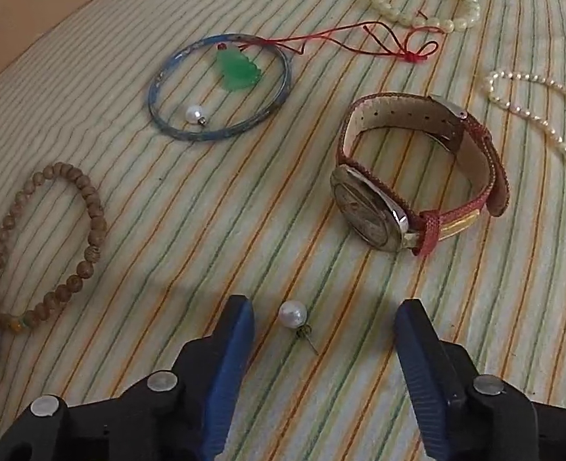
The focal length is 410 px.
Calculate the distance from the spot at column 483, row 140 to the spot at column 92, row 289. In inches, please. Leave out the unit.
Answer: 6.0
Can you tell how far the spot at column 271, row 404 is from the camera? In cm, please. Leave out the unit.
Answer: 11.5
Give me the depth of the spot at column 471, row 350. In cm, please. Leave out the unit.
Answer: 11.3
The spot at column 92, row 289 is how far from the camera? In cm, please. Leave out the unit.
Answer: 14.2
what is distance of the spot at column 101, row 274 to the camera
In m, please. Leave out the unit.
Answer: 0.144
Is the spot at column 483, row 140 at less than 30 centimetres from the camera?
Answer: Yes
